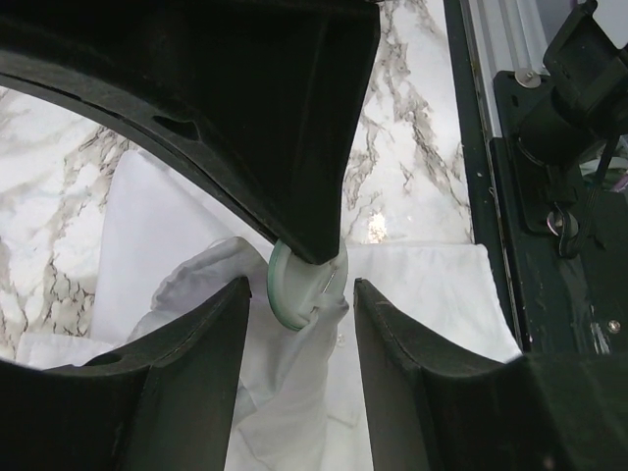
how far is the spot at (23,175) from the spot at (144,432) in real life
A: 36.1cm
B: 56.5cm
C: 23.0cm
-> A
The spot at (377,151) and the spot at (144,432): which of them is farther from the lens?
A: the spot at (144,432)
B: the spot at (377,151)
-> B
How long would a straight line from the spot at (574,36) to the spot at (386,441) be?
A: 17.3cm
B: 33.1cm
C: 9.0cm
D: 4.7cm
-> B
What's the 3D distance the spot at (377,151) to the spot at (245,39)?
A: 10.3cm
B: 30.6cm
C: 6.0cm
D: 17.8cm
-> B
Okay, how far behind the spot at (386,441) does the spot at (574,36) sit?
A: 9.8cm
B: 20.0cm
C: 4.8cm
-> B
